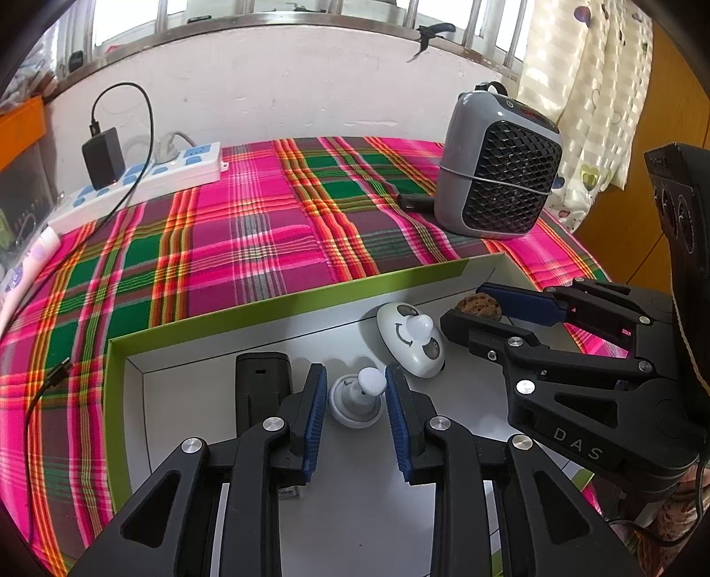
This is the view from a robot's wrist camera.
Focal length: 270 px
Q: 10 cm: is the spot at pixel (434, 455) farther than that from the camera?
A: no
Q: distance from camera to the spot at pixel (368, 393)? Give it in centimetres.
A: around 10.1 cm
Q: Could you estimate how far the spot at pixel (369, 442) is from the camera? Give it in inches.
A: around 4.5 in
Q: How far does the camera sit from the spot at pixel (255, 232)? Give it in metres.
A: around 0.197 m
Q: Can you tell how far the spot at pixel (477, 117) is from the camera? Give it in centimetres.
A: around 14.7 cm
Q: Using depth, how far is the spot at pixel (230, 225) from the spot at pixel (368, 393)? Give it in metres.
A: around 0.177 m
